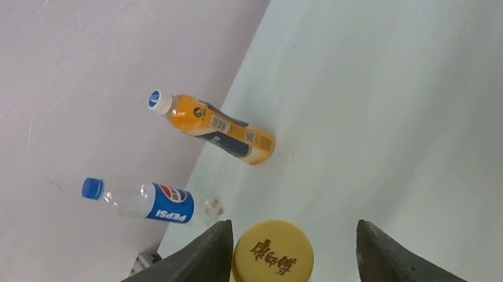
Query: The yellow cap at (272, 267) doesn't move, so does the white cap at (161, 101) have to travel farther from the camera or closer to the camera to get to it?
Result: closer
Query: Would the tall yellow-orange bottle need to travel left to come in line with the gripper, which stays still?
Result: no
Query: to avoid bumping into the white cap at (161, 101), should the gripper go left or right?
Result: right
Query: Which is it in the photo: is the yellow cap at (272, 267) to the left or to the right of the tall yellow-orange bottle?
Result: right
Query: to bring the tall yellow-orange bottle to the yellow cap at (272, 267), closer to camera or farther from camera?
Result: closer
